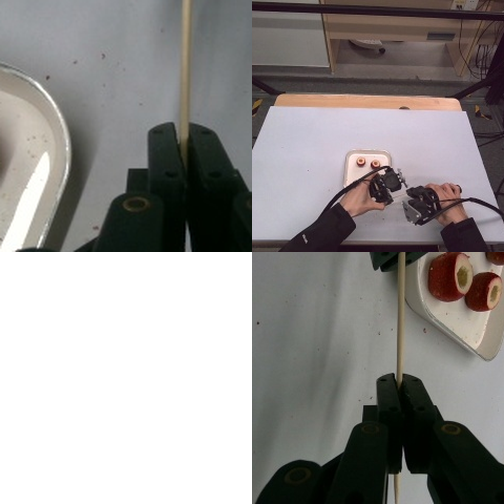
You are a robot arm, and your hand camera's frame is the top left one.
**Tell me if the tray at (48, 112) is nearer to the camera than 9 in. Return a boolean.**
true

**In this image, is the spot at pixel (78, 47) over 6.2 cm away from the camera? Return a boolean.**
true

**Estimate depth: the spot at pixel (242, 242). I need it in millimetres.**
62 mm

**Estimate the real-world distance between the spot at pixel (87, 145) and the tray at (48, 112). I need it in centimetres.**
2.0 cm

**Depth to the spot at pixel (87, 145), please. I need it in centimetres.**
13.1 cm

